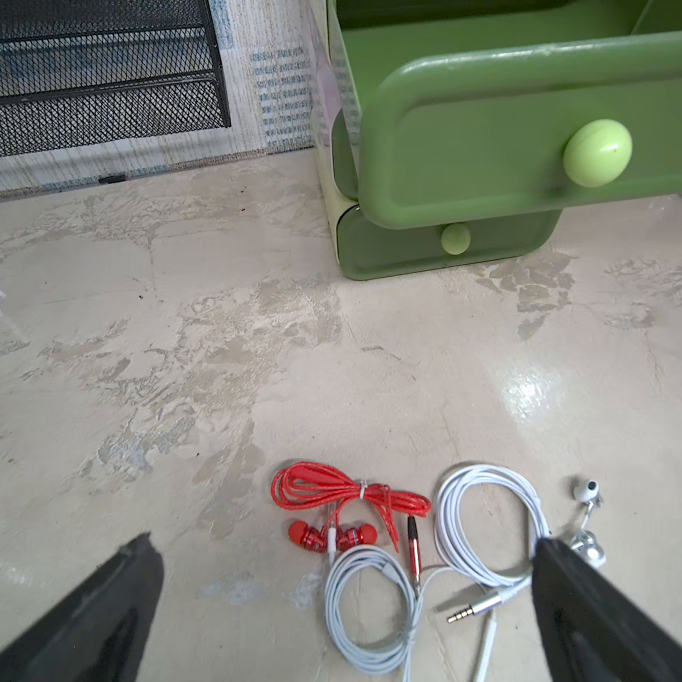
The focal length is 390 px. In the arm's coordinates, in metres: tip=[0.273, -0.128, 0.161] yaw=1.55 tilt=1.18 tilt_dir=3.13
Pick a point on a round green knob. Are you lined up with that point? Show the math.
Round green knob: pixel (601, 146)
Spot straight below the gripper: (355, 632)
Gap right in the picture ≈ 0.099 m
Gap up in the picture ≈ 0.126 m
Picture right, in the arm's axes = (cos(yaw), sin(yaw)) = (cos(1.55), sin(1.55)) = (0.021, 1.000)
Picture up, in the arm's axes = (-sin(yaw), cos(yaw)) = (-1.000, 0.021)
Move = gap right · picture right + gap up · picture up = 0.099 · (0.021, 1.000) + 0.126 · (-1.000, 0.021) = (-0.124, 0.102) m
New position = tip + move = (0.273, -0.128) + (-0.124, 0.102) = (0.149, -0.026) m
Length of the move = √((-0.124)² + 0.102²) = 0.161 m
Lined up (within 0.02 m)? 0.161 ≥ 0.02, so no
